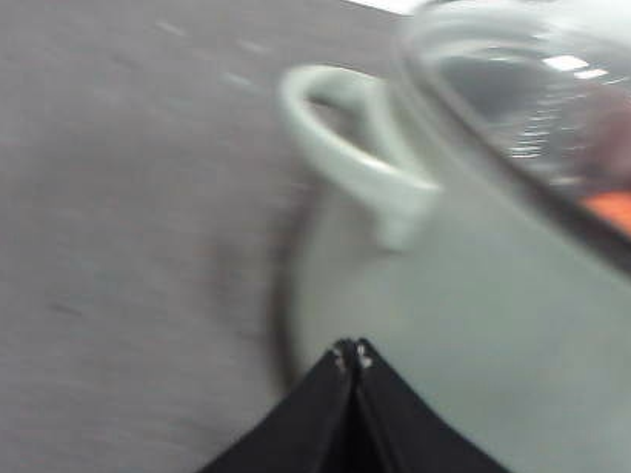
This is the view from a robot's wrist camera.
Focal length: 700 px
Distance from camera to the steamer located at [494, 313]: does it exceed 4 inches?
yes
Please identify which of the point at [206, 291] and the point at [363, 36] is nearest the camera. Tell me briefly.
Should be the point at [206, 291].
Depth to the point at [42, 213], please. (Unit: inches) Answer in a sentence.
I'd say 12.9 inches.
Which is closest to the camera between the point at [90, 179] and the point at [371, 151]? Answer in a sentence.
The point at [371, 151] sits closer.
